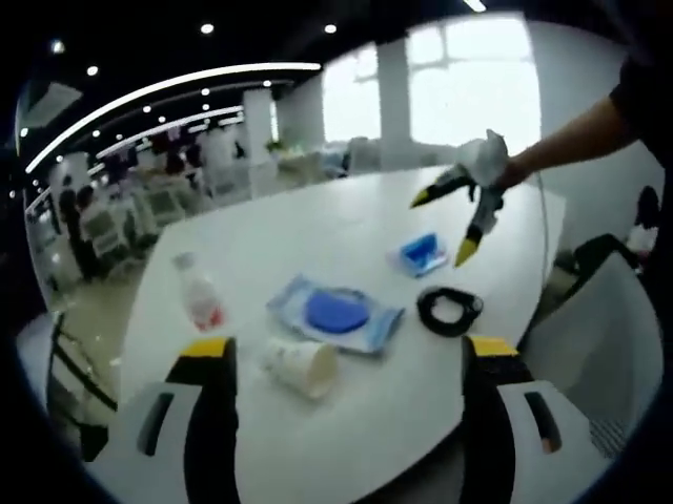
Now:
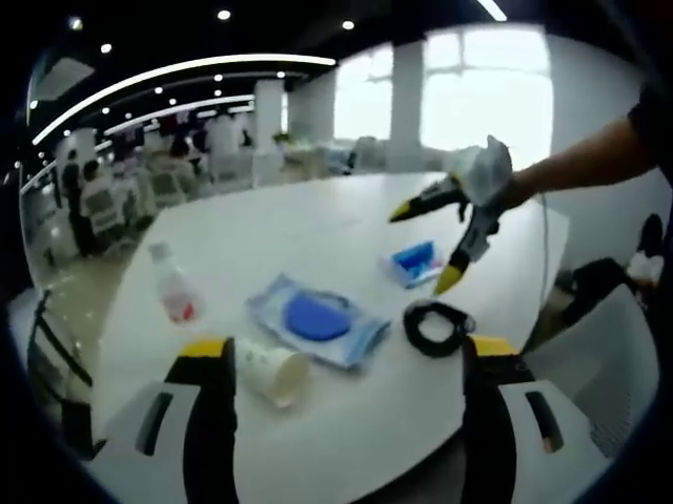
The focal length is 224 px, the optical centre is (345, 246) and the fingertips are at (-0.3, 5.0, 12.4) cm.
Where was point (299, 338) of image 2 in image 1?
[321, 332]
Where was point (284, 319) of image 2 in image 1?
[305, 316]
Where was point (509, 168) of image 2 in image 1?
[505, 154]
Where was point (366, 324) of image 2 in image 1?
[382, 314]
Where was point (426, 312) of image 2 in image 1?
[436, 297]
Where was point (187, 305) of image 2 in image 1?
[214, 310]
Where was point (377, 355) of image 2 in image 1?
[396, 340]
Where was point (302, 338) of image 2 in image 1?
[324, 332]
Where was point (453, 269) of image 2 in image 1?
[469, 241]
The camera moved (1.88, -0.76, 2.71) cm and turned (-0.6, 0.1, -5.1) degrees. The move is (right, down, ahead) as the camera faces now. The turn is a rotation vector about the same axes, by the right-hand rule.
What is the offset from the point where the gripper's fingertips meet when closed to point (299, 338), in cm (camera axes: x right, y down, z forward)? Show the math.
Same point in image 1: (321, 332)
Lens distortion: too large to triangulate
Estimated depth ≈ 29.7 cm
Right of the camera ≈ -6.7 cm
Down from the camera ≈ 13.2 cm
Offset = (right, down, depth) − fingertips = (-6.7, 13.2, 29.7) − (-0.3, 5.0, 12.4) = (-6.4, 8.2, 17.3) cm
Between the fingers? no
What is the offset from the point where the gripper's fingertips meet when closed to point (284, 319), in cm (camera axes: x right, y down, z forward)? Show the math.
Same point in image 1: (305, 316)
Lens distortion: too large to triangulate
Estimated depth ≈ 32.3 cm
Right of the camera ≈ -9.4 cm
Down from the camera ≈ 11.3 cm
Offset = (right, down, depth) − fingertips = (-9.4, 11.3, 32.3) − (-0.3, 5.0, 12.4) = (-9.1, 6.3, 19.9) cm
Between the fingers? no
